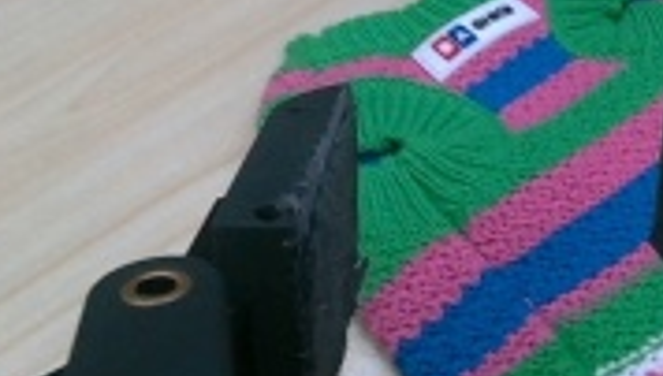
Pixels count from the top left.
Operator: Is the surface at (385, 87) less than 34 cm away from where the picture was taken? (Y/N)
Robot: Y.
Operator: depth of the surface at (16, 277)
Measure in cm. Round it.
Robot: 22 cm.
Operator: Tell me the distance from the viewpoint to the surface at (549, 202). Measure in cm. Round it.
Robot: 19 cm.
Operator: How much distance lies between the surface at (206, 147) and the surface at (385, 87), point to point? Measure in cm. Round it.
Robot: 5 cm.
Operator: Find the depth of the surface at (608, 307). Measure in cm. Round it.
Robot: 18 cm.
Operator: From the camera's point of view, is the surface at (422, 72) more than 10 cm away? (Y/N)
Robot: Y.
